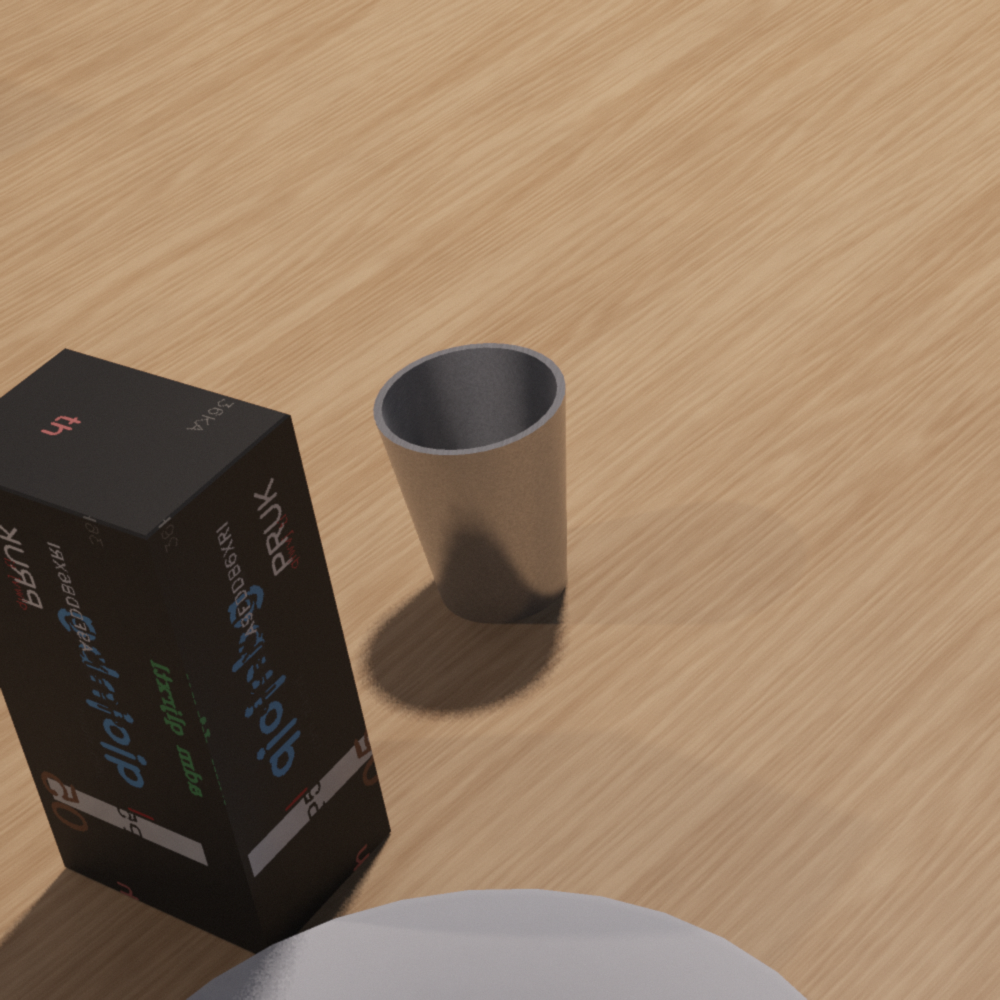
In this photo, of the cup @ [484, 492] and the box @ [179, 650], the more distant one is the cup.
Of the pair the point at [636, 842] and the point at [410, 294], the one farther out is the point at [410, 294].
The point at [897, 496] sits 89.9cm from the camera.
